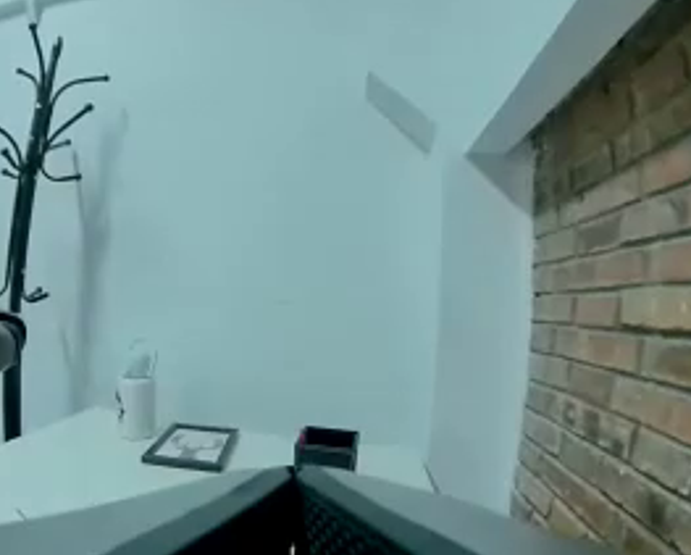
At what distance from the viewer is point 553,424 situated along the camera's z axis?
2.126ft

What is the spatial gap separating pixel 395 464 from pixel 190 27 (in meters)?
1.314

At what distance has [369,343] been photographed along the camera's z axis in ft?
3.143

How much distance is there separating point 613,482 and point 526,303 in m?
0.407

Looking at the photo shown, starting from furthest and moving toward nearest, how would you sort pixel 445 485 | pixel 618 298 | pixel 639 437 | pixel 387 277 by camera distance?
1. pixel 387 277
2. pixel 445 485
3. pixel 618 298
4. pixel 639 437

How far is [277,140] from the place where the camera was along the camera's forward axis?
1.006 metres

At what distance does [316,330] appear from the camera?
3.165ft

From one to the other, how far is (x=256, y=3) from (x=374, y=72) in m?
0.519

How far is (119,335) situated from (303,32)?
1003mm

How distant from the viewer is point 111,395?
971 millimetres

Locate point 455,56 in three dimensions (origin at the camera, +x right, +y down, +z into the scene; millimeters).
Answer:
(258, -497, 829)

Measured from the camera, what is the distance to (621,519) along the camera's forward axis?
16.67 inches

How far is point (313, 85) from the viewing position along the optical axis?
101.4cm

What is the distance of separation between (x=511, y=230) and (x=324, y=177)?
1.528 feet

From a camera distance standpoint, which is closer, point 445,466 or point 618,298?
point 618,298

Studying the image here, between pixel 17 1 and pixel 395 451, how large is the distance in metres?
2.020

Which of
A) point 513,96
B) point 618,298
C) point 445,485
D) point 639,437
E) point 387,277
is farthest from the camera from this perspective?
point 387,277

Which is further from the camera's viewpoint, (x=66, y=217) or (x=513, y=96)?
(x=66, y=217)

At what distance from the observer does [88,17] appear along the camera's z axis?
107.5 centimetres

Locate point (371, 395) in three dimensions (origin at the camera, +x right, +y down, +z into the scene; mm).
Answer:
(66, 287, 947)

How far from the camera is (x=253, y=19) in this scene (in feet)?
3.414

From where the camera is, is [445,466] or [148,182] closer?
[445,466]

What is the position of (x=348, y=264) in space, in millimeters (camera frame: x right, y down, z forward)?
(7, -32, 974)
